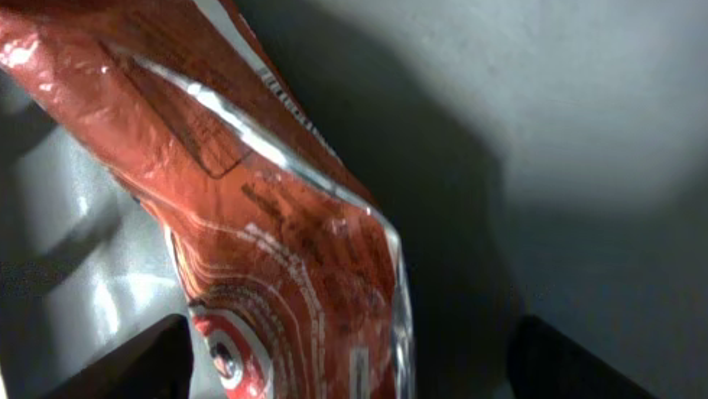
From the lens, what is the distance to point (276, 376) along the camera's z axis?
0.089 metres

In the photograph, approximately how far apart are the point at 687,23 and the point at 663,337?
0.056 meters

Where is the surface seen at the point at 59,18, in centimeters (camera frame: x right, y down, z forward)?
(-3.9, -2.4, 6.0)

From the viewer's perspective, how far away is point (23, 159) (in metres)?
0.110

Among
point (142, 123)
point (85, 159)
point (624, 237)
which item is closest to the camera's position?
point (142, 123)

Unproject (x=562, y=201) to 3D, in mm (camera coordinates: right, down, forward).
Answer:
(38, 0, 87)

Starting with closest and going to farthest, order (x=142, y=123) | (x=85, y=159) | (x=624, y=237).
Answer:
1. (x=142, y=123)
2. (x=624, y=237)
3. (x=85, y=159)

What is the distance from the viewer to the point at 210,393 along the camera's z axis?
122 mm

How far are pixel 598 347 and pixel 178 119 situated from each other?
3.46 inches

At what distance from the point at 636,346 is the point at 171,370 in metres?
0.088

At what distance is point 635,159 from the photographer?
8.1cm

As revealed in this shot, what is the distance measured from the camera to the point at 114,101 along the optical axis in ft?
0.206

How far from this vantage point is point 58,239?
0.384 ft

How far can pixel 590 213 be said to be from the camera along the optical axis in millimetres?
86

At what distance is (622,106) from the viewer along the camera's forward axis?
79 millimetres

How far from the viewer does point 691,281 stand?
0.278 ft

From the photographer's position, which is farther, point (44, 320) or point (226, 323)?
point (44, 320)

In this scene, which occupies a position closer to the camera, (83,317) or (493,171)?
(493,171)

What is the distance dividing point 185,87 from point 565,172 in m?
0.066

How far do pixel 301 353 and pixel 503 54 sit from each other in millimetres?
64

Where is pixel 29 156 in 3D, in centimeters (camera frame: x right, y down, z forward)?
(-7.7, -1.0, 11.0)

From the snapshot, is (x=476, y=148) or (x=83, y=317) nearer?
(x=476, y=148)
